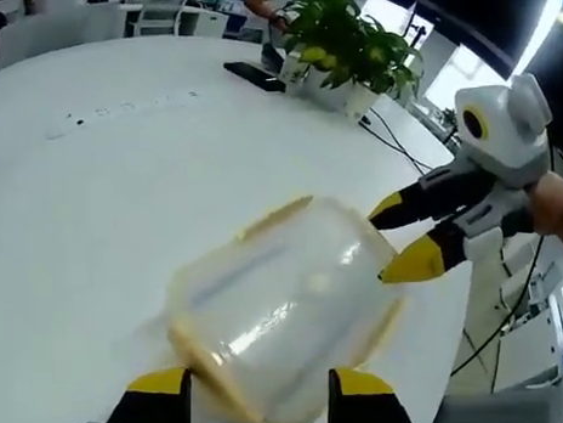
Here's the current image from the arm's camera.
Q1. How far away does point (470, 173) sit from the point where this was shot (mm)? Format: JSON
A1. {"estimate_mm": 174}

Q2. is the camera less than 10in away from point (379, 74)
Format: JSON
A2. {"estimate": false}

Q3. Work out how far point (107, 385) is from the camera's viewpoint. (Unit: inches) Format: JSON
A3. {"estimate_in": 4.4}

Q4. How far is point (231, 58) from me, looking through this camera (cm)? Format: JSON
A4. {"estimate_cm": 67.6}

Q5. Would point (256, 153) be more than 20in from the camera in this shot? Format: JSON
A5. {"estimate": false}

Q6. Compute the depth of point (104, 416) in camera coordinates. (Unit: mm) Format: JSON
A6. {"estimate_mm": 95}

